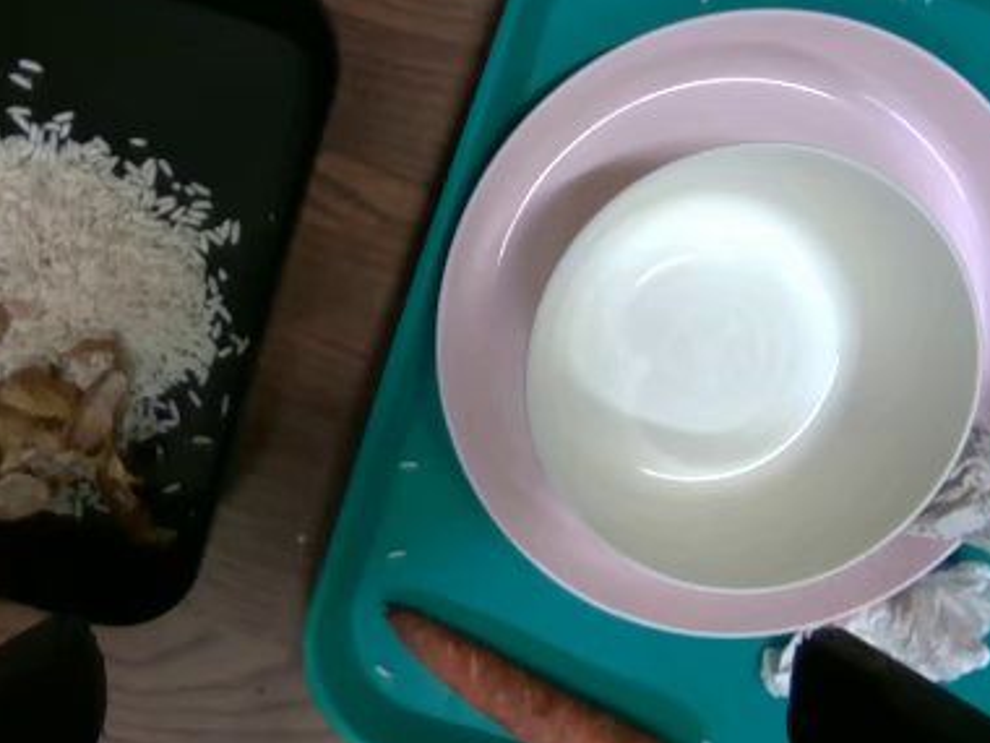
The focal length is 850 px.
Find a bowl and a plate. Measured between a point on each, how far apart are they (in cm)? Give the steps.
Bowl: pixel (756, 335), depth ≈ 26.3 cm
Plate: pixel (803, 76), depth ≈ 24.4 cm
Offset across the image ≈ 7.4 cm
Depth offset = 26.3 - 24.4 = 1.9 cm
Total distance = √(offset across the image² + depth offset²) = √(7.4² + 1.9²) = 7.6 cm
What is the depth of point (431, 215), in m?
0.262
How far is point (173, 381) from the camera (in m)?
0.266
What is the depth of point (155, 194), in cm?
25.5
